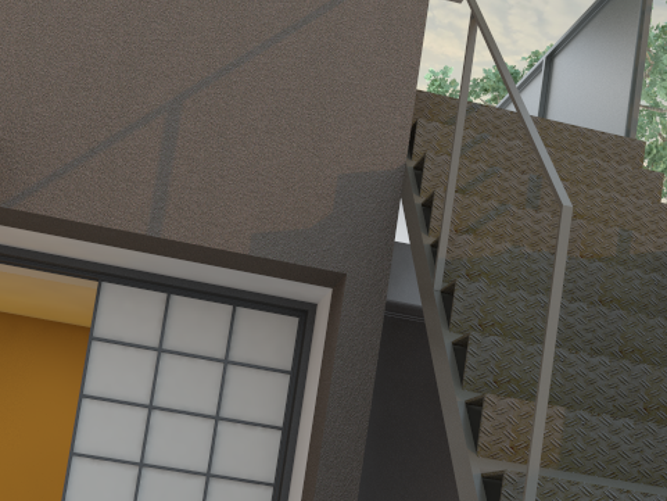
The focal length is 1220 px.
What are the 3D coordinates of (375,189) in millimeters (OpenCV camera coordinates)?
(170, -241, 5053)

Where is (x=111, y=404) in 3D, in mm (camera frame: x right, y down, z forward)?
(-985, 681, 5428)

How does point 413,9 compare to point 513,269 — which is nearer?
point 513,269

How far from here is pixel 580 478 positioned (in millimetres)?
3423

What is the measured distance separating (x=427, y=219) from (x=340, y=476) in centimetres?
106

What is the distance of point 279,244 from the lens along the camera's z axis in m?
4.93

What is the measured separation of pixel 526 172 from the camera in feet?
17.1

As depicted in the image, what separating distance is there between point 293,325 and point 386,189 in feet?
3.06

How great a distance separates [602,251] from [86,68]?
83.0 inches

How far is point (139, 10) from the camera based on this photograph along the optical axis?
503 cm

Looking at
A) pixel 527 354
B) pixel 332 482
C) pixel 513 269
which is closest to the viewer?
pixel 527 354

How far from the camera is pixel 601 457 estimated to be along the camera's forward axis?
347 centimetres

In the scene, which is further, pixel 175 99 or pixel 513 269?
pixel 175 99

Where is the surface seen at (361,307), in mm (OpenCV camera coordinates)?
(111, 229, 4934)

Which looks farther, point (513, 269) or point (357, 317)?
point (357, 317)

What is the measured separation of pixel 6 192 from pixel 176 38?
91 cm

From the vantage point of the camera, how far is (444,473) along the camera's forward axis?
5276 mm

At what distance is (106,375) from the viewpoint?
5.45m

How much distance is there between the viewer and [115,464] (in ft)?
17.6

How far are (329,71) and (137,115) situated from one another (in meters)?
0.79

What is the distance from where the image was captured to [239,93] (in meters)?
5.03

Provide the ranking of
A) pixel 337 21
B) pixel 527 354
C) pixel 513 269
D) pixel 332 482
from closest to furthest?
pixel 527 354
pixel 513 269
pixel 332 482
pixel 337 21
